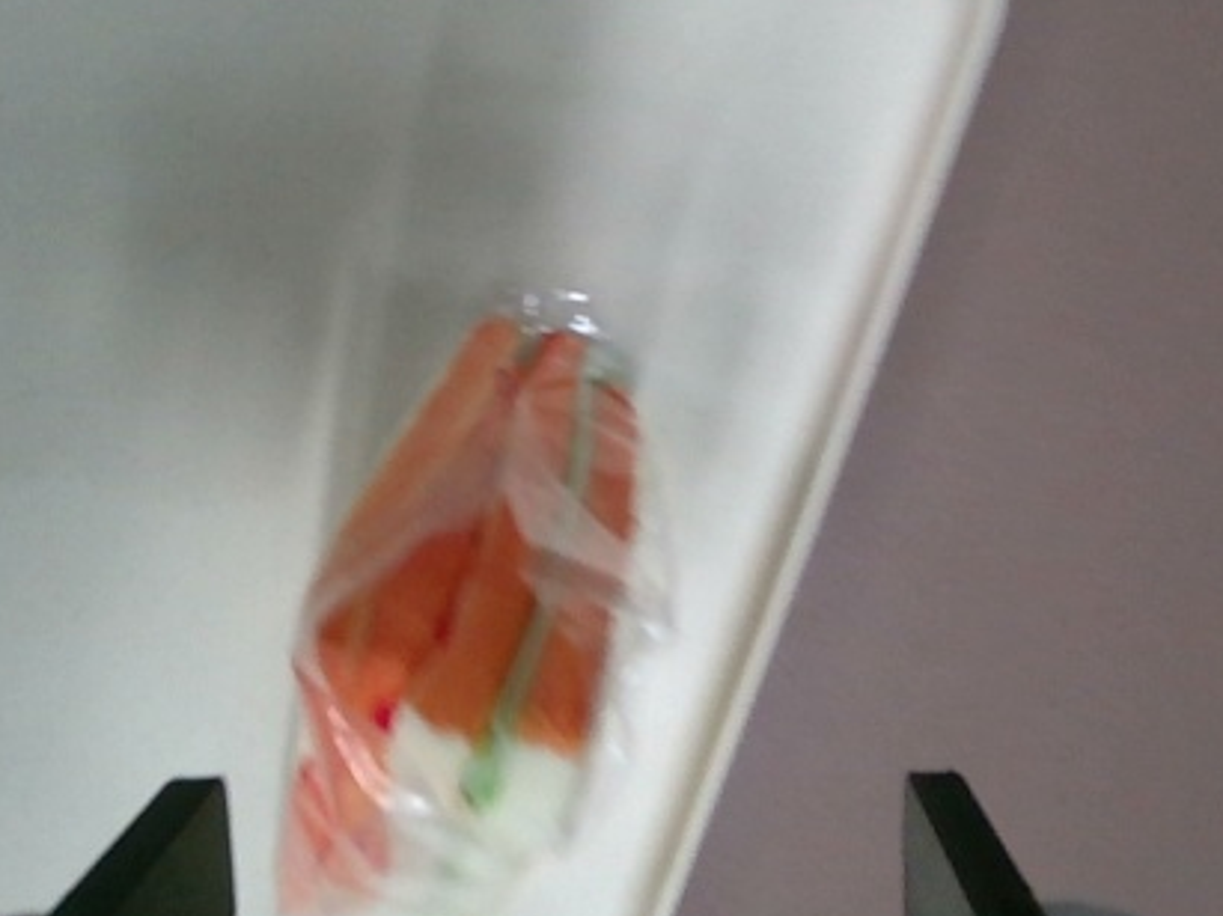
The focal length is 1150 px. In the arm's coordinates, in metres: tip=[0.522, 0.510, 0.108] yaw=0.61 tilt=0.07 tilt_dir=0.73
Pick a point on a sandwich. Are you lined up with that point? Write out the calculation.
Sandwich: at (486, 629)
Where the gripper would land: (577, 667)
Gap right in the image ≈ -0.015 m
Gap up in the image ≈ 0.009 m
Image right, in the arm's axes = (cos(yaw), sin(yaw)) = (cos(0.61), sin(0.61)) = (0.820, 0.573)
Image up, in the arm's axes = (-sin(yaw), cos(yaw)) = (-0.573, 0.820)
Move = gap right · image right + gap up · image up = -0.015 · (0.820, 0.573) + 0.009 · (-0.573, 0.820) = (-0.017, -0.001) m
New position = tip + move = (0.522, 0.510) + (-0.017, -0.001) = (0.505, 0.509) m
Distance to move = √((-0.017)² + (-0.001)²) = 0.017 m
Lined up (within 0.02 m)? 0.017 < 0.02, so yes
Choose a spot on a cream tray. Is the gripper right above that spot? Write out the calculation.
Cream tray: at (43, 123)
Where the gripper would land: (577, 667)
Gap right in the image ≈ -0.112 m
Gap up in the image ≈ 0.103 m
Image right, in the arm's axes = (cos(yaw), sin(yaw)) = (cos(0.61), sin(0.61)) = (0.820, 0.573)
Image up, in the arm's axes = (-sin(yaw), cos(yaw)) = (-0.573, 0.820)
Move = gap right · image right + gap up · image up = -0.112 · (0.820, 0.573) + 0.103 · (-0.573, 0.820) = (-0.151, 0.020) m
New position = tip + move = (0.522, 0.510) + (-0.151, 0.020) = (0.371, 0.530) m
Distance to move = √((-0.151)² + 0.020²) = 0.152 m
Lined up (within 0.02 m)? 0.152 ≥ 0.02, so no
